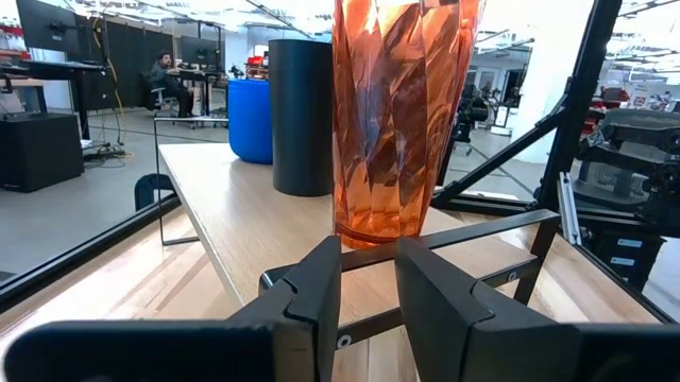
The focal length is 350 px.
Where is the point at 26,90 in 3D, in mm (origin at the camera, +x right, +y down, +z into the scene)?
(-2973, -971, 3203)

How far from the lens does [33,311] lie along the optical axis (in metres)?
0.344

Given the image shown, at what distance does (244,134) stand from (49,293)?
0.903 ft

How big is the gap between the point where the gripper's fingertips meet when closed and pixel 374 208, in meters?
0.101

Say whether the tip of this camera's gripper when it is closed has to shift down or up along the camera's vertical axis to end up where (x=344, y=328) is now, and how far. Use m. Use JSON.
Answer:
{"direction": "down", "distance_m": 0.034}

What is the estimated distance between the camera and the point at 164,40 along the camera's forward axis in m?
4.847

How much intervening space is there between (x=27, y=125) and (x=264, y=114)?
3416 mm

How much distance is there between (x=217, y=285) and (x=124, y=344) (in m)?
0.421

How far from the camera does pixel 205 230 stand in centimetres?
22.4

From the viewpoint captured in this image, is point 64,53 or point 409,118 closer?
point 409,118

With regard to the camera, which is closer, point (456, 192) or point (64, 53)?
point (456, 192)

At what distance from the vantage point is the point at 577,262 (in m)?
0.572

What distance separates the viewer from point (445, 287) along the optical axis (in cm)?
7.2

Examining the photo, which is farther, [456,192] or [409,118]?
[456,192]

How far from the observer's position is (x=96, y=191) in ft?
9.899

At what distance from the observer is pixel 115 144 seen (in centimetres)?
427.9

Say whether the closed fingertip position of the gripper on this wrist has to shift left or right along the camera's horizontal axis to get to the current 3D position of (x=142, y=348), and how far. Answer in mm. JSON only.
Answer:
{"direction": "left", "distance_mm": 30}

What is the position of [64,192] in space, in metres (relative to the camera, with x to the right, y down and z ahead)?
(-2.399, -0.011, 2.937)

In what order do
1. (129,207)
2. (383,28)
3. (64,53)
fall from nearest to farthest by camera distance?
(383,28) < (129,207) < (64,53)

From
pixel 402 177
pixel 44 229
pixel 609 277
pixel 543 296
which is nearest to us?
pixel 402 177

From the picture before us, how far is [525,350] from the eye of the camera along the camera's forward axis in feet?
0.150

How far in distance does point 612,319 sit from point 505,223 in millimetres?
364

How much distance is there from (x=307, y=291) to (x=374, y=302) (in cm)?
10.7

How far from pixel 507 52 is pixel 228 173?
5113mm

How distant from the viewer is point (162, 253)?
0.478 metres

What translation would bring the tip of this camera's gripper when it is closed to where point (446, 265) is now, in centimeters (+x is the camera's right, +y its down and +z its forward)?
(1.5, -0.2, -2.7)

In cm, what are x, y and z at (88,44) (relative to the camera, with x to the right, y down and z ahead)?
(-280.0, -165.7, 375.7)
